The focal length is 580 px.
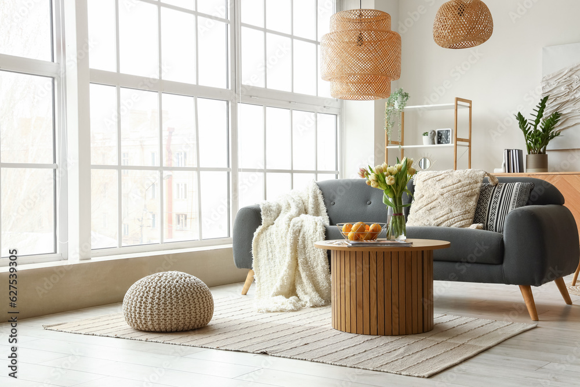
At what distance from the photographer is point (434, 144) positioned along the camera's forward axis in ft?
20.7

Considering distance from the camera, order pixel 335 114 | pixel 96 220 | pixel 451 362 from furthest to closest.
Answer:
pixel 335 114, pixel 96 220, pixel 451 362

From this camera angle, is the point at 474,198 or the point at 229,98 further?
the point at 229,98

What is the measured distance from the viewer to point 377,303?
2.90 m

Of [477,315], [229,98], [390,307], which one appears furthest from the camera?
[229,98]

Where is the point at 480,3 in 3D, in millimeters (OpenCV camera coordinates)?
(1323, -1321, 4059)

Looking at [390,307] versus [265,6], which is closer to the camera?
[390,307]

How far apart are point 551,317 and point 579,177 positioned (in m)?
2.32

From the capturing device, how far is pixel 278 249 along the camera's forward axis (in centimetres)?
404

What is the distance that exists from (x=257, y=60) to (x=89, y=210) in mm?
2301

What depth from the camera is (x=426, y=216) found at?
4027mm

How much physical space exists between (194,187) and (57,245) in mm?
1271

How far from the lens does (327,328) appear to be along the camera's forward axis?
3.09m

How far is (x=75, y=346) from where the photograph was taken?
108 inches

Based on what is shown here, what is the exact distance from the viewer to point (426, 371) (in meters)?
2.23

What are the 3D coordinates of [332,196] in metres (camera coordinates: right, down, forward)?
(0.33, 0.03, 4.65)

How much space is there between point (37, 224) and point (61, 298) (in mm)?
529

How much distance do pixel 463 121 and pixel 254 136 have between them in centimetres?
245

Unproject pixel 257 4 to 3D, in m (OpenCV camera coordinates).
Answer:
(-0.30, -1.79, 5.53)

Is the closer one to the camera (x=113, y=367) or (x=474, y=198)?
(x=113, y=367)

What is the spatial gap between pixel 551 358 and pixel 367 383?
878mm

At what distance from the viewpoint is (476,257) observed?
11.3ft

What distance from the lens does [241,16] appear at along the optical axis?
532 centimetres
